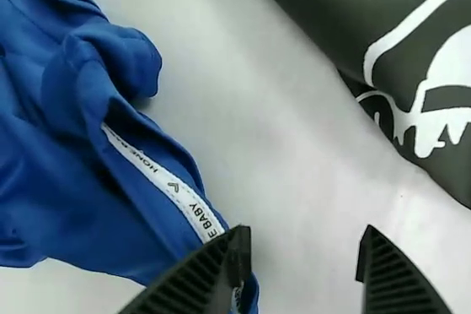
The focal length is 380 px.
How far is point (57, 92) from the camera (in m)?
0.143
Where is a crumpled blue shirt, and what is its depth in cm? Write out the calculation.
Location: (75, 159)
Edge pixels: (113, 24), (113, 274)
Size in the image = 274 − 24 = 250 px
Real size ≈ 10.7 cm
Distance from the camera = focal length × real size ÷ size in the image = 380 × 10.7 ÷ 250 = 16.3 cm
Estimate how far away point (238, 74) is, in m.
0.180
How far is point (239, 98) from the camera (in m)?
0.182
